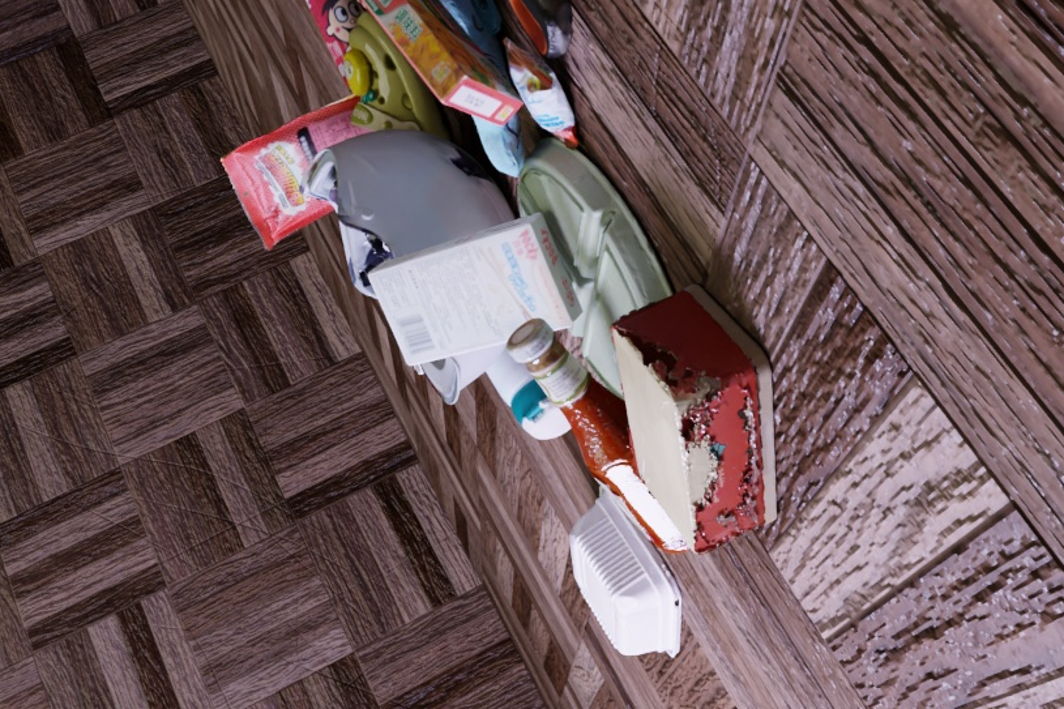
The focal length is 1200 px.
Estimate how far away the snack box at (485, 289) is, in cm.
92.1
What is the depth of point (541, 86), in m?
0.77
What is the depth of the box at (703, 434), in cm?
75.5
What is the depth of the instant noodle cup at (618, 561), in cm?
119.4
